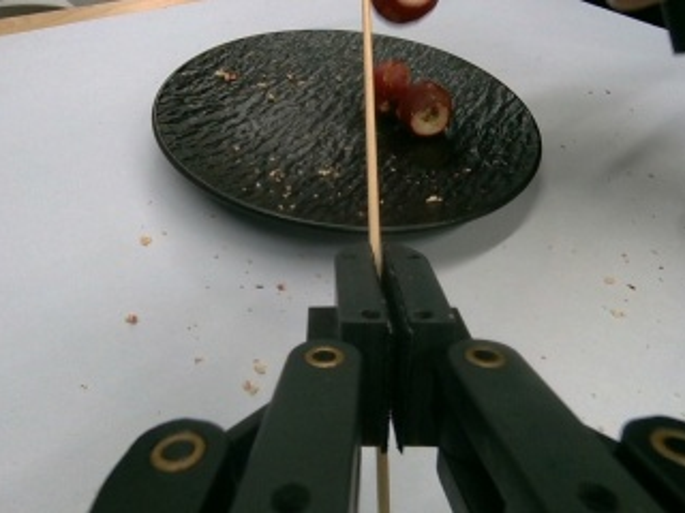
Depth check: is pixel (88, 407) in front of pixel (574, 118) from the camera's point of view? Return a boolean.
true
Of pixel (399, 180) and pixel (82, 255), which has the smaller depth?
pixel (82, 255)
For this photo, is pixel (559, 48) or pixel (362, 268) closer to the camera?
pixel (362, 268)
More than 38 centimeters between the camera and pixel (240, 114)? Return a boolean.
false
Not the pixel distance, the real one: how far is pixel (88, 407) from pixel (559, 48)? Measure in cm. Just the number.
43.7
